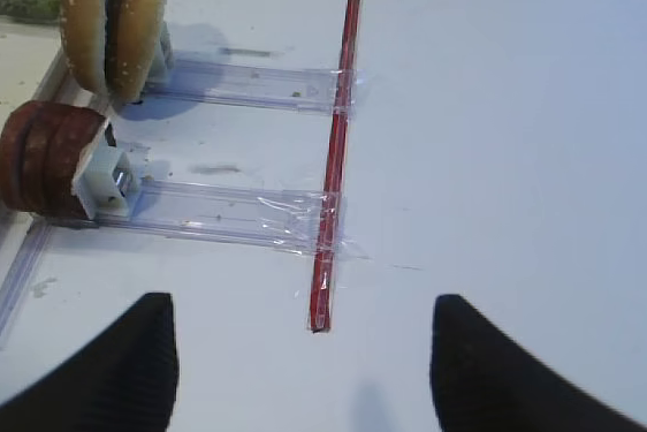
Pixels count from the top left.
Query: L/R offset to the patties at (42, 158) from the tips, in m?
Result: Left by 0.133 m
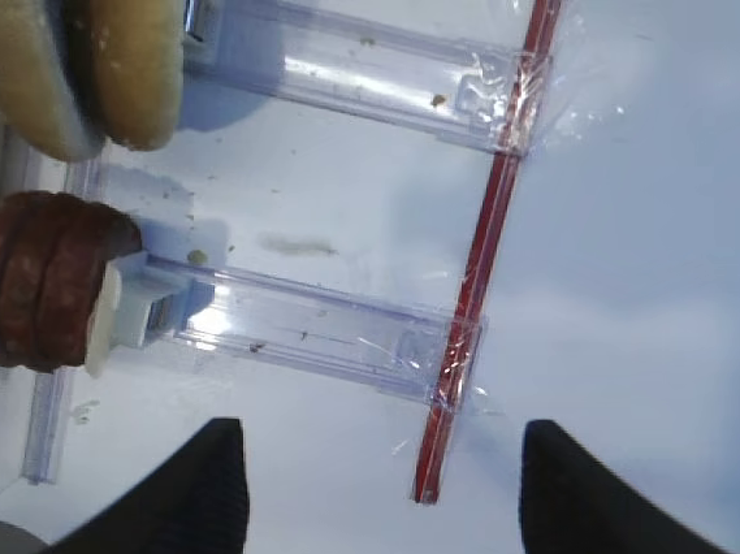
Query: L/R offset to the meat patties from the tips, in m?
Result: Left by 0.112 m
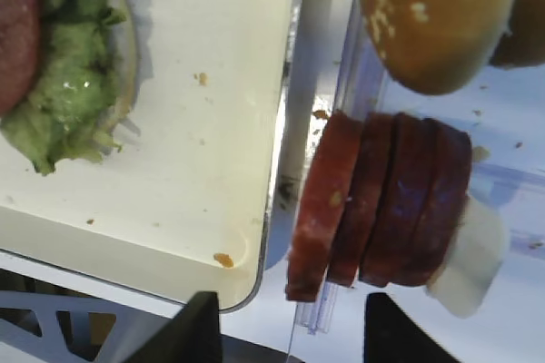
Query: L/R offset to the white pusher block from the tips, in m?
Result: Right by 0.056 m
